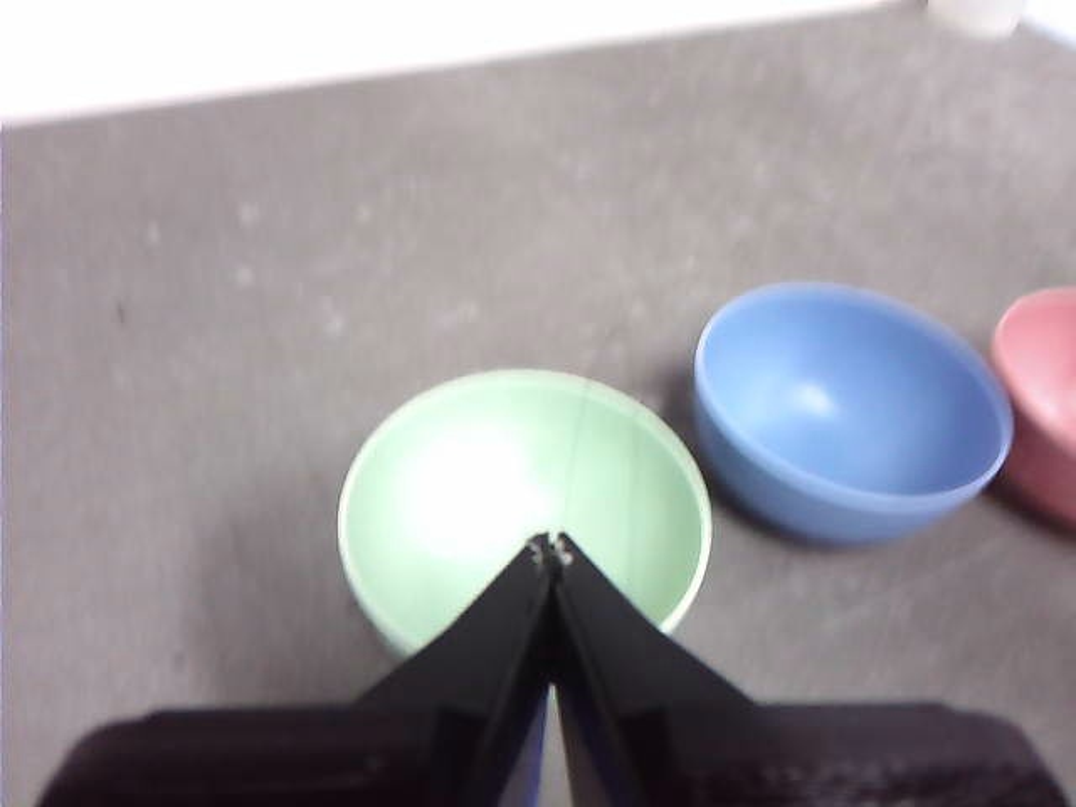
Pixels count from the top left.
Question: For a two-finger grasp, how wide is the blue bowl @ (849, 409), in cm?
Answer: It measures about 15.0 centimeters.

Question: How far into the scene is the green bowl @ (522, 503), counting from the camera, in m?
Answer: Somewhere near 0.383 meters.

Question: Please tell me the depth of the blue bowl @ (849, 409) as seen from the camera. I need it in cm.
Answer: It's about 44.0 centimeters away.

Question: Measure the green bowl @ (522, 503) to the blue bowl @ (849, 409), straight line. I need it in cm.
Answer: My estimate is 20.0 centimeters.

